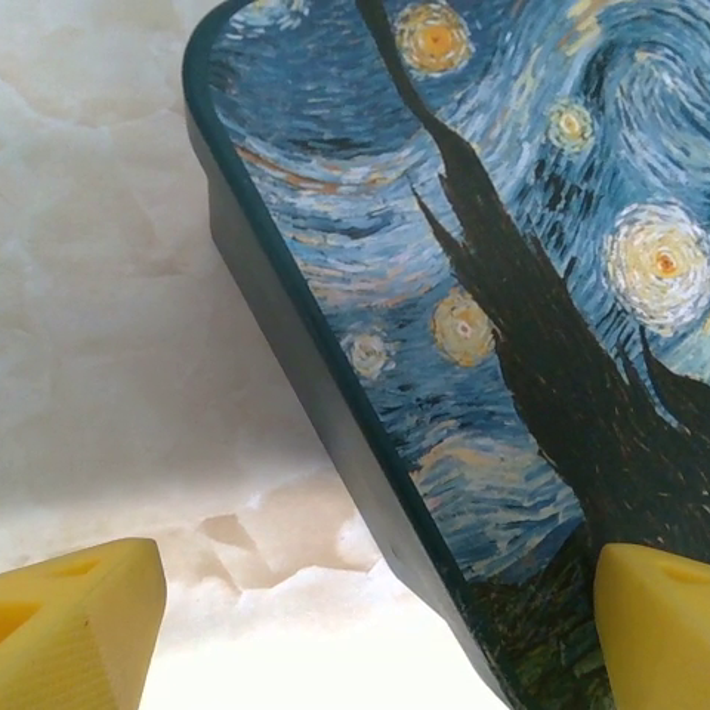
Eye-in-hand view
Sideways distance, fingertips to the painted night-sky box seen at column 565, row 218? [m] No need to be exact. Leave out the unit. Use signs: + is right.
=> 0.03
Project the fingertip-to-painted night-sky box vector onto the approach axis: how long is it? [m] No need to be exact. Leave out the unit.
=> 0.03
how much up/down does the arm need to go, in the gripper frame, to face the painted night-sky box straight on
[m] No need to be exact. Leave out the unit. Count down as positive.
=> -0.05
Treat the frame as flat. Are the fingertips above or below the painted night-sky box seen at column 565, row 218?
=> below
